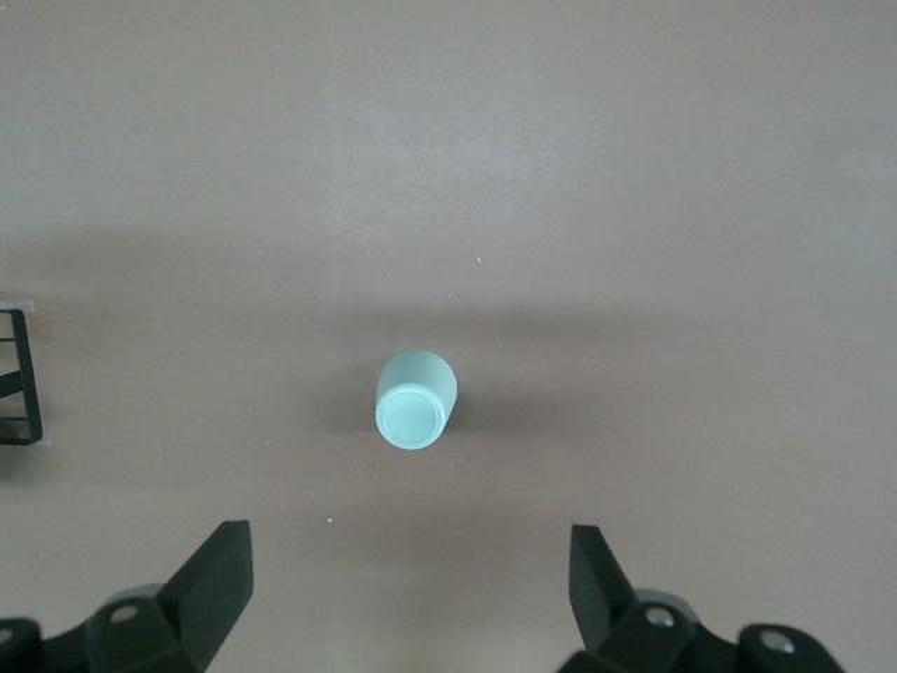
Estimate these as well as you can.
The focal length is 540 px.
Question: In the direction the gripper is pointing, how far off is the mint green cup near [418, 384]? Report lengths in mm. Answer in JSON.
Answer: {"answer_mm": 269}

